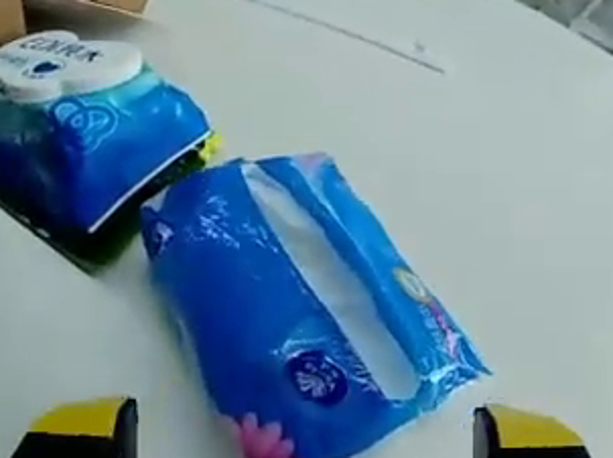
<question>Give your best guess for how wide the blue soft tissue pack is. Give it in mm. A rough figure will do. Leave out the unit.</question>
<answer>84</answer>
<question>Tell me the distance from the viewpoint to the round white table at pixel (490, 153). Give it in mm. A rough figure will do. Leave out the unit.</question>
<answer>325</answer>
